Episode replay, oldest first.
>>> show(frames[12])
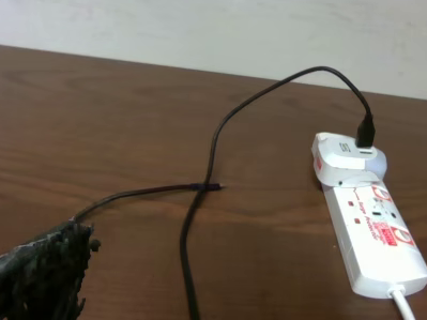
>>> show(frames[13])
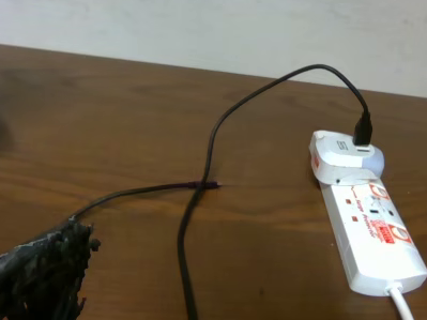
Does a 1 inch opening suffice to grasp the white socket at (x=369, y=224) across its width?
no
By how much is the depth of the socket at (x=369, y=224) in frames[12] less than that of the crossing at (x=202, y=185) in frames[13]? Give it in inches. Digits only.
1.9
